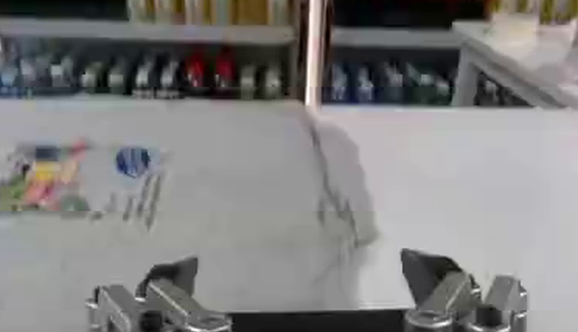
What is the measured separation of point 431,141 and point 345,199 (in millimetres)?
127

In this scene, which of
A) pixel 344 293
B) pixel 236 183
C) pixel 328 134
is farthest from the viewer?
pixel 328 134

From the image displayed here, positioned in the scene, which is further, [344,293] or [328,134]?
[328,134]

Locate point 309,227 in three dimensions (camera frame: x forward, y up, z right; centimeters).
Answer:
(34.0, -4.0, 1.4)

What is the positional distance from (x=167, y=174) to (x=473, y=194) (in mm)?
229

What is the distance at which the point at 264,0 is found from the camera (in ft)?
4.06

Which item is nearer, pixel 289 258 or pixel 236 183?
pixel 289 258

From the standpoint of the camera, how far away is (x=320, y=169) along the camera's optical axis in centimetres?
40.1

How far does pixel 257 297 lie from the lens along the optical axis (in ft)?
0.95

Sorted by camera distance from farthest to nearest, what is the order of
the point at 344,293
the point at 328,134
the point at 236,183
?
the point at 328,134
the point at 236,183
the point at 344,293

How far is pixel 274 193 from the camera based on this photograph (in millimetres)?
371

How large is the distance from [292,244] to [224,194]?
7.0 cm

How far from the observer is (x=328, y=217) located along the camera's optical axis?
1.148 ft

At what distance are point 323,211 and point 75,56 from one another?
122.9 cm

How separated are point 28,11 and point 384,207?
1137 mm

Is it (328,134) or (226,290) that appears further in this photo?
(328,134)

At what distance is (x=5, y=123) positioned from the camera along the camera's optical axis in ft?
1.44

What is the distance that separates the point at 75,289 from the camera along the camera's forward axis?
0.29m

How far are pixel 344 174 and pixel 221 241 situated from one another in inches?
4.70

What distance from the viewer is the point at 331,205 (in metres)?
0.36

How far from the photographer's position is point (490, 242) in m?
0.33

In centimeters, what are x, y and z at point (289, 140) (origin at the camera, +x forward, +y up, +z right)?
(44.0, 2.2, 0.1)

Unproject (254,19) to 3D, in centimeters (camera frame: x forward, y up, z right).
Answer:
(125.0, 35.8, -8.5)
